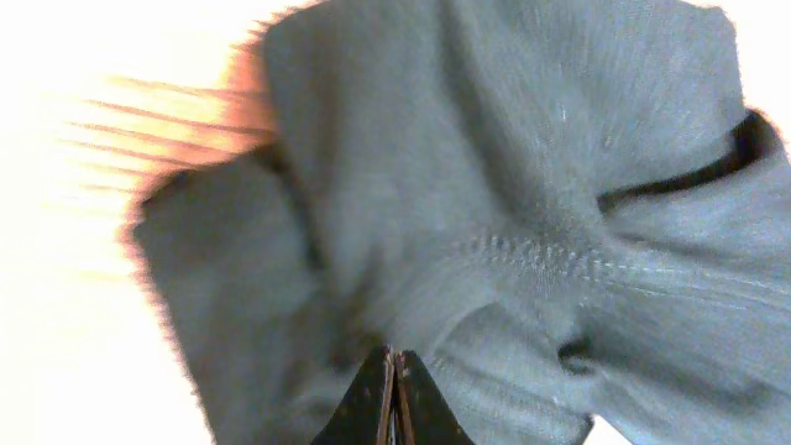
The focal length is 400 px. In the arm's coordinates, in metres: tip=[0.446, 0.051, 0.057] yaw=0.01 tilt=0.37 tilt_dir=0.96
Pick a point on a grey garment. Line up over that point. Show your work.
Grey garment: at (393, 226)
Where the gripper would land: (357, 282)
Error right in the picture ~ 0.005 m
Error up in the picture ~ 0.029 m
Picture right, in the arm's axes = (cos(yaw), sin(yaw)) = (cos(0.01), sin(0.01)) = (1.000, 0.010)
Picture up, in the arm's axes = (-sin(yaw), cos(yaw)) = (-0.010, 1.000)
Move = error right * picture right + error up * picture up = 0.005 * (1.000, 0.010) + 0.029 * (-0.010, 1.000) = (0.005, 0.029) m
Target = tip + move = (0.446, 0.051) + (0.005, 0.029) = (0.451, 0.080) m
Distance to move = sqrt(0.005**2 + 0.029**2) = 0.029 m
Lined up already (within 0.02 m)? 0.029 >= 0.02, so no
